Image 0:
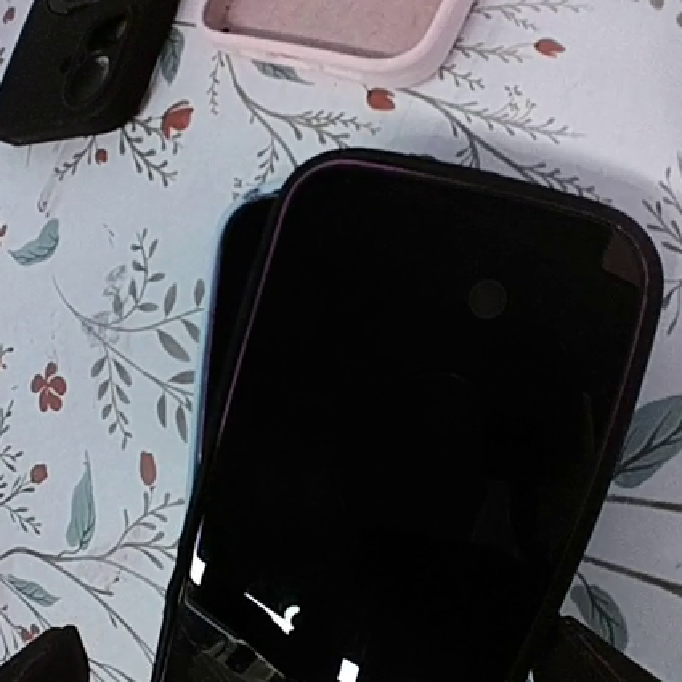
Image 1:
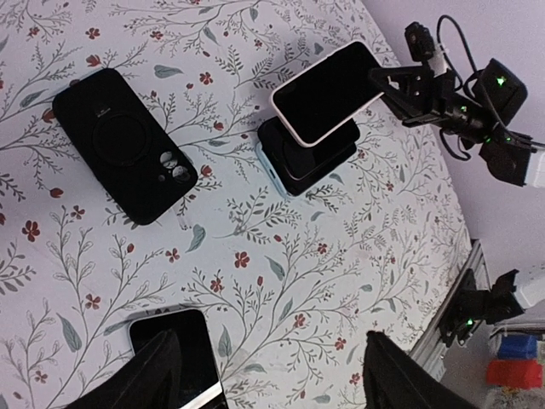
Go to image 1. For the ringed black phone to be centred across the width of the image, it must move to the right.
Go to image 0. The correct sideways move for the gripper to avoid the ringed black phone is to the left.
